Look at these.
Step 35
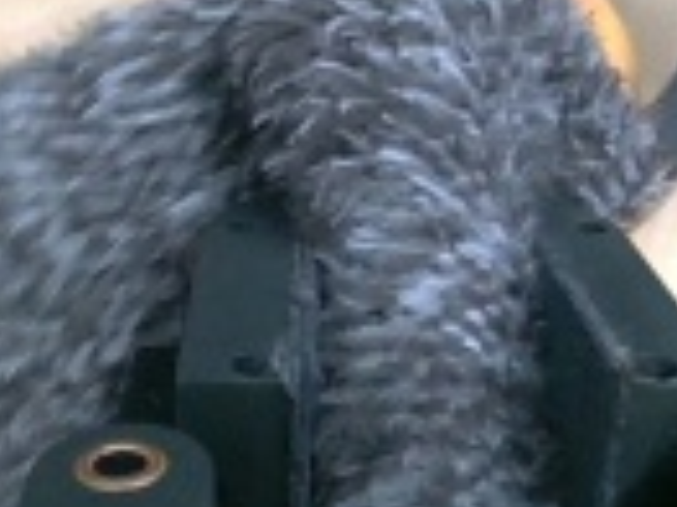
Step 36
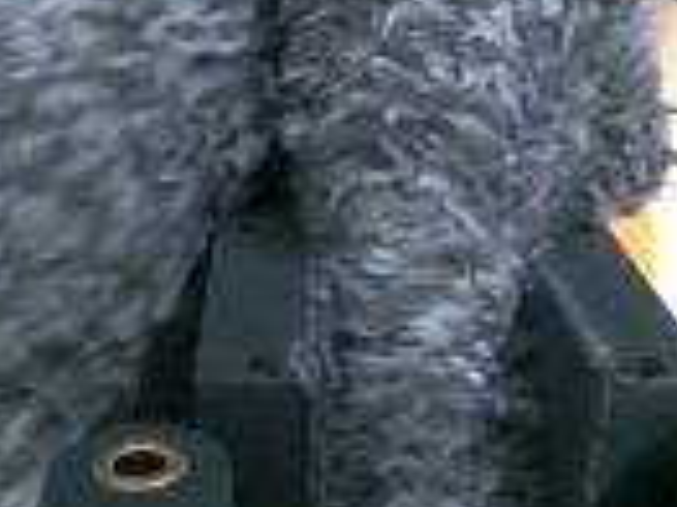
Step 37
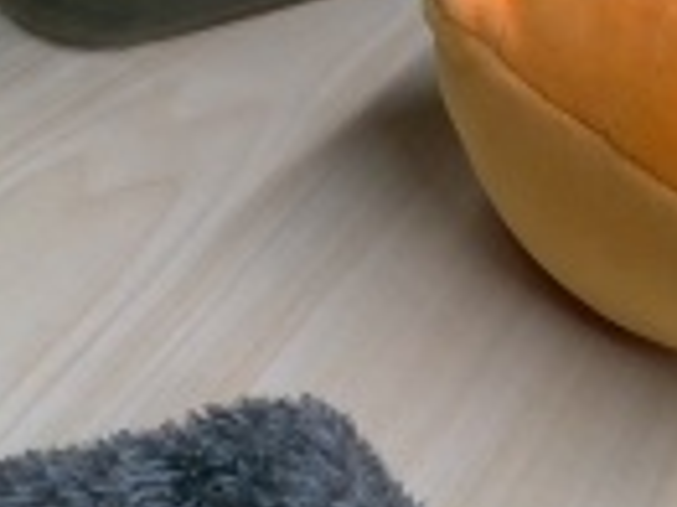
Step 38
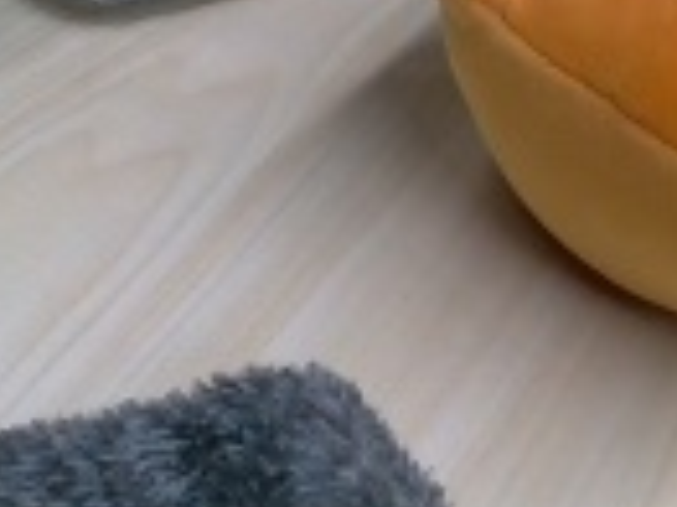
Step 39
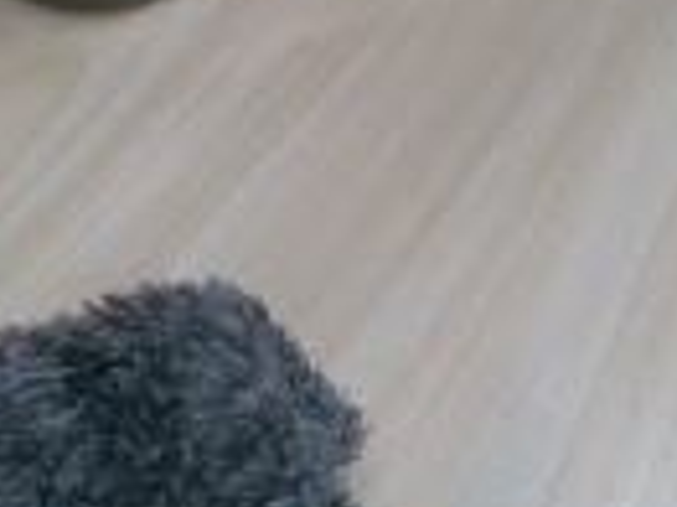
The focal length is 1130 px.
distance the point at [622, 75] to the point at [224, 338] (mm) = 157
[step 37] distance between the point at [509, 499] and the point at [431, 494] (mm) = 16
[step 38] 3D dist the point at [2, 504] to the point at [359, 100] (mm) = 157
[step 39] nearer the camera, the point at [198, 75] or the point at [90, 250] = point at [90, 250]
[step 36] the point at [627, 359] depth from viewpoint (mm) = 80
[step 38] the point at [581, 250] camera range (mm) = 250
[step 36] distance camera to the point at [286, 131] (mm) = 96
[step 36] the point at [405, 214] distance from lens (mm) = 88
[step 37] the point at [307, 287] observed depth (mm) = 259
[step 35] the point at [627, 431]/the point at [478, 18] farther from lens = point at [478, 18]
